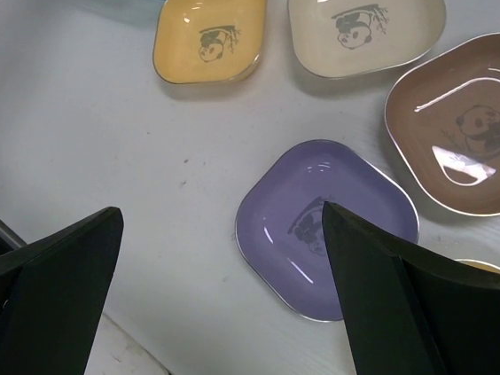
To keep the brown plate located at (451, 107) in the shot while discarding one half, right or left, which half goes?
left
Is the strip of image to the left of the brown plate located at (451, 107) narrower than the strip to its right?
no
